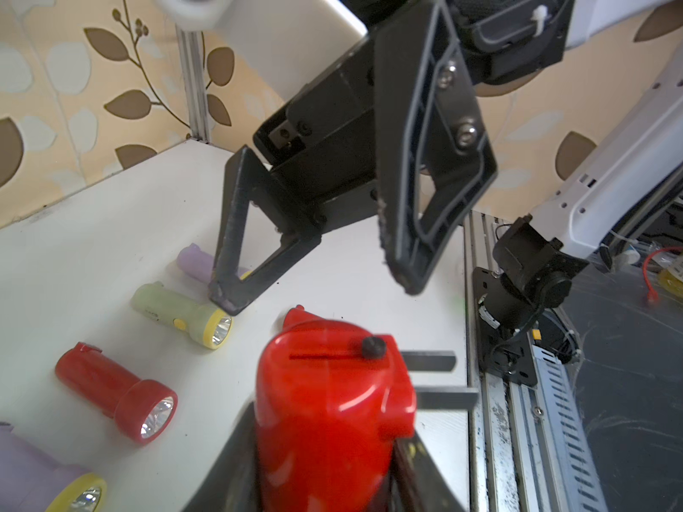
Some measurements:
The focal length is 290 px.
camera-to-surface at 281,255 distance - 15.1 cm
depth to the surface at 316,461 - 6.3 cm
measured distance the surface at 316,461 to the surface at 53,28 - 69.5 cm
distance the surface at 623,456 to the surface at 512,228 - 26.4 cm
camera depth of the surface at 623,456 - 33.5 cm
